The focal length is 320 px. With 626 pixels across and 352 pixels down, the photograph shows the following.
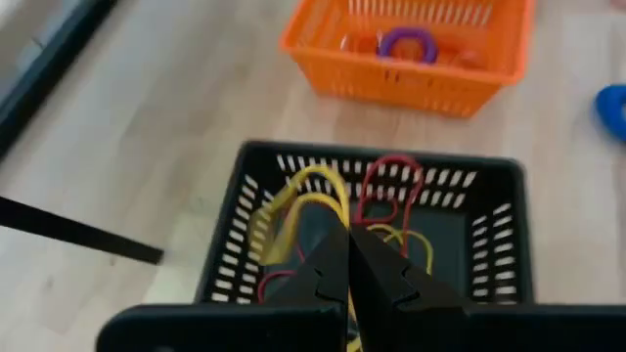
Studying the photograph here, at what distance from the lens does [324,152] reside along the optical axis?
184 millimetres

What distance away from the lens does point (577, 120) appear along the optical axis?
221mm

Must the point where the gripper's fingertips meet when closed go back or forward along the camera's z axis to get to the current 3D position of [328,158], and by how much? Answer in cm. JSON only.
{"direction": "forward", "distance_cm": 7.8}

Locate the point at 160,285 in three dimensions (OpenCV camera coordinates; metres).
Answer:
(-0.111, 0.076, 0.226)

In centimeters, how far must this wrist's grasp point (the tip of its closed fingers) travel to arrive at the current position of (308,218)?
11.6

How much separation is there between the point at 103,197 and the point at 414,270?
0.282 meters

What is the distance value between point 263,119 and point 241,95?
1.46 inches

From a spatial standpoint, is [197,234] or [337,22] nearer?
[197,234]

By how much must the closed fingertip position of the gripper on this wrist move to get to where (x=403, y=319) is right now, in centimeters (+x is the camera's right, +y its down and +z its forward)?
(0.5, 0.5, -5.4)

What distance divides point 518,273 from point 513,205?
0.107 ft

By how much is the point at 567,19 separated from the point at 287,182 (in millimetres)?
265

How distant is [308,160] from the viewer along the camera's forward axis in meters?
0.193

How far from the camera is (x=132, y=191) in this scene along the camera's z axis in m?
0.263

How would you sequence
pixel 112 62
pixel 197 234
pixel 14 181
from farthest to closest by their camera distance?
pixel 112 62 > pixel 14 181 > pixel 197 234

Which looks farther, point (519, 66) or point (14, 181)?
point (14, 181)

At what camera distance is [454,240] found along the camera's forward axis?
200 mm

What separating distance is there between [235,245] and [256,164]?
0.051 metres

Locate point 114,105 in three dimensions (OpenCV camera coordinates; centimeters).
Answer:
(-19.7, -7.3, 30.8)

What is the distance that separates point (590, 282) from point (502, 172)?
91mm

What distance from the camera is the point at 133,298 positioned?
225mm

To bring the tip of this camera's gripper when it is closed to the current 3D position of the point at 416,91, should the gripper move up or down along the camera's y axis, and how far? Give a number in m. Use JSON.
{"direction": "up", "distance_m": 0.078}

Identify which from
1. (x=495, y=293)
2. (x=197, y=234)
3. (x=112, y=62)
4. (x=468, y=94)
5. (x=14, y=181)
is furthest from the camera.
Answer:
(x=112, y=62)

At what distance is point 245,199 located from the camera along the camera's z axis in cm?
20.2

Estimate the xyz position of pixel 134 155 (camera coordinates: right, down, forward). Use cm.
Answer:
(-16.0, -2.0, 27.8)

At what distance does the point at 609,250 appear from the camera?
0.609ft

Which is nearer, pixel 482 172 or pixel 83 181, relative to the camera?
pixel 482 172

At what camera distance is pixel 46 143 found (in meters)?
0.303
